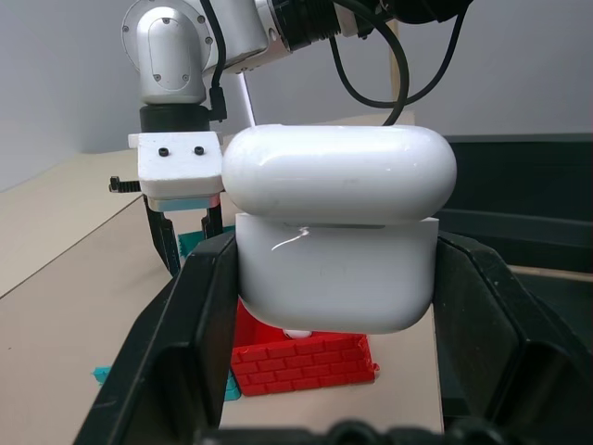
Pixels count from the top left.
- What depth would a depth sensor at the camera report for the spot at (180, 74)? Write numbers in words.
- twenty-four centimetres
- From the white case @ (337, 241), how far is the spot at (26, 296)? Write numbers in words.
- thirty-six centimetres
- depth check: the spot at (323, 350) beyond the white case @ (337, 241)?
- yes
